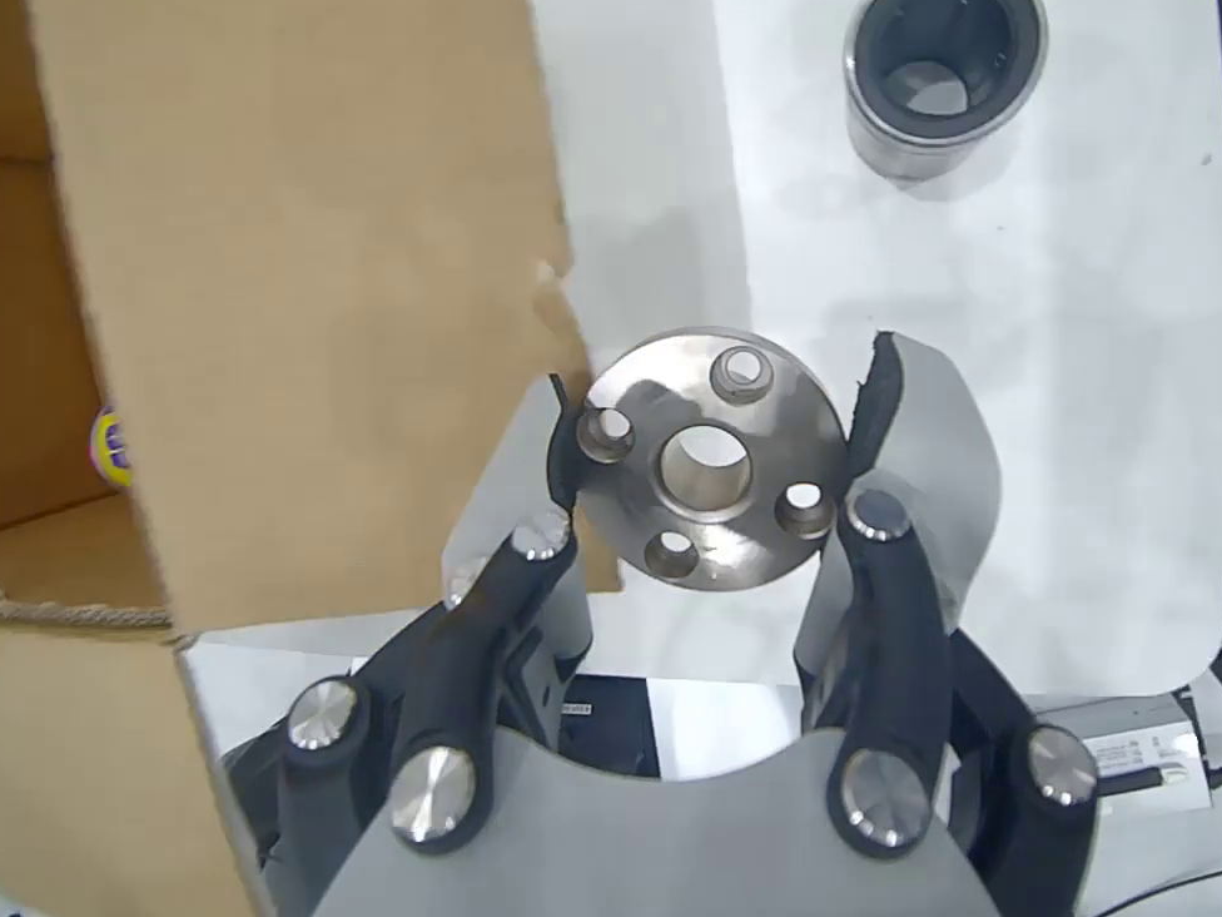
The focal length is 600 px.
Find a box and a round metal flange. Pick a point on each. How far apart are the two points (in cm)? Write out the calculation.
Box: at (231, 173), depth ≈ 12.1 cm
Round metal flange: at (703, 404), depth ≈ 11.5 cm
Gap across the image ≈ 10.9 cm
Depth gap = 12.1 - 11.5 = 0.6 cm
Distance = sqrt(gap across the image^2 + depth gap^2) = sqrt(10.9^2 + 0.6^2) = 10.9 cm
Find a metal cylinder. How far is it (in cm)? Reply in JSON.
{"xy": [948, 40], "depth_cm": 18.2}
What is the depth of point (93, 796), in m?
0.165
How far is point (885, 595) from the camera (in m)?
0.074
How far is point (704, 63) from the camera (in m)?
0.240
